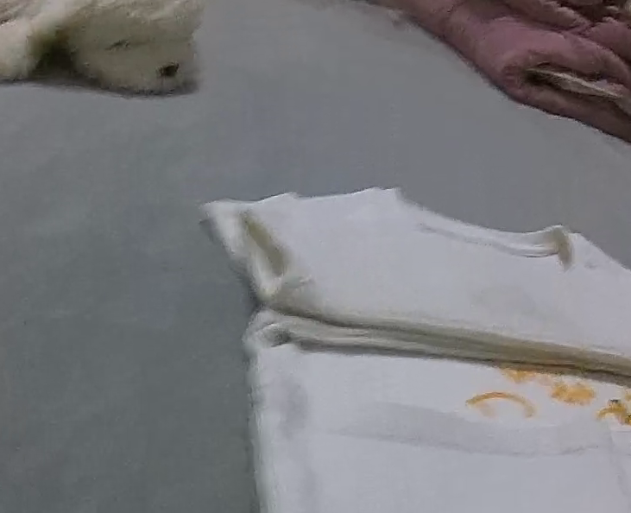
Which of the spot at <375, 347> and the spot at <295, 87> is at the front, depth-wise?
Answer: spot at <375, 347>
Which of the spot at <612, 166> and the spot at <371, 218> is at the front, depth-wise?
Answer: spot at <371, 218>
Which of the spot at <498, 351> and the spot at <562, 256> is at the front, depth-wise?
Answer: spot at <498, 351>
What depth does the camera see the spot at <337, 441> at? Report lengths in cm. Round it. Number only.
Answer: 24
